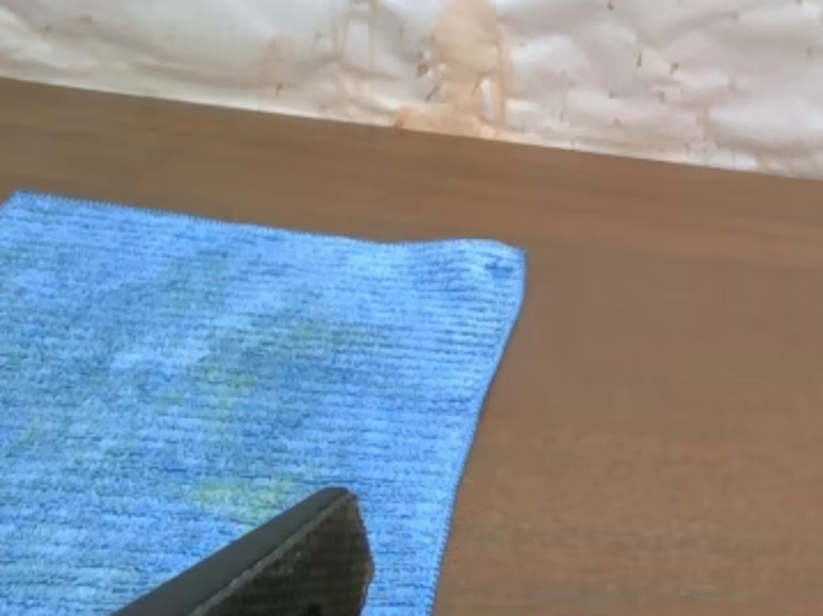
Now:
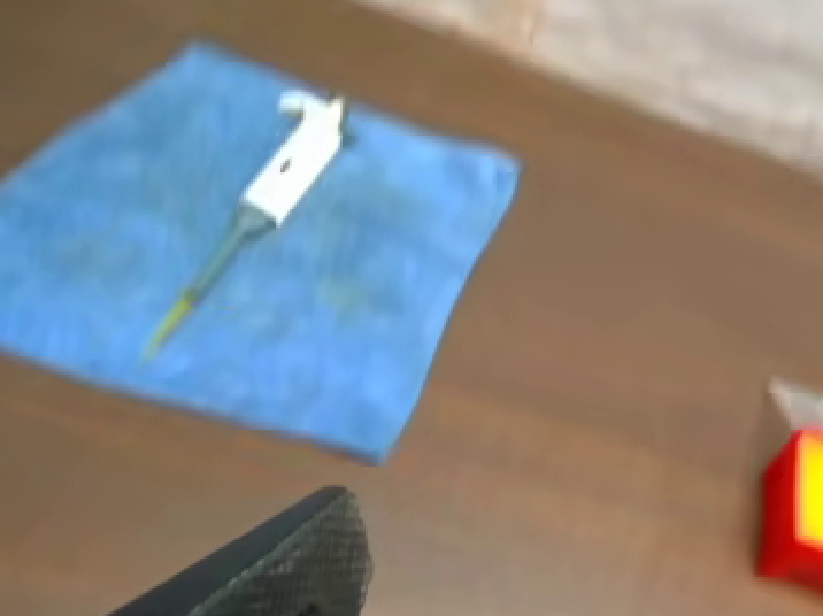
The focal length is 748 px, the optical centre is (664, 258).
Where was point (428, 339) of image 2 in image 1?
[423, 544]
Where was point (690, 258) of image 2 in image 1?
[799, 321]
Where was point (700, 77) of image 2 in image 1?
[726, 103]
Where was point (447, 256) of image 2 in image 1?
[436, 391]
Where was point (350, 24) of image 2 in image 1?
[258, 141]
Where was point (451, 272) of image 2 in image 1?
[448, 412]
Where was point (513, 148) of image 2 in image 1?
[506, 238]
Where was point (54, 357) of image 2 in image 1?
out of view
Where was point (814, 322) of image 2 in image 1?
out of view
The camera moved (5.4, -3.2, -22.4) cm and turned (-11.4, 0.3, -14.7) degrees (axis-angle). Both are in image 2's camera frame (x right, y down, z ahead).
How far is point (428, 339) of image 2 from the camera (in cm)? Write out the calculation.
Match in image 1: (423, 544)
Lens distortion: small
With the camera's turn undone = (423, 544) rotated by (11.4, -0.3, 14.7) degrees = (386, 319)
Disparity in x = 386 − 428 = -42 px
Pixels from centre = 386 − 664 = -278 px
Depth = (focal length × move right − pixels from centre × move ahead) ÷ disparity = (748 × 5.4 − (-278) × (-22.4)) ÷ (-42) = (4039.2 − 6227.2) ÷ (-42) = -2188 ÷ (-42) = 52.1 cm
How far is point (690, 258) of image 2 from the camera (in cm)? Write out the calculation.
Match in image 1: (799, 321)
Lens distortion: small
With the camera's turn undone = (799, 321) rotated by (11.4, -0.3, 14.7) degrees = (793, 205)
Disparity in x = 793 − 690 = 103 px
Pixels from centre = 793 − 664 = 129 px
Depth = (focal length × move right − pixels from centre × move ahead) ÷ disparity = (748 × 5.4 − 129 × (-22.4)) ÷ 103 = (4039.2 − (-2889.6)) ÷ 103 = 6928.8 ÷ 103 = 67.3 cm
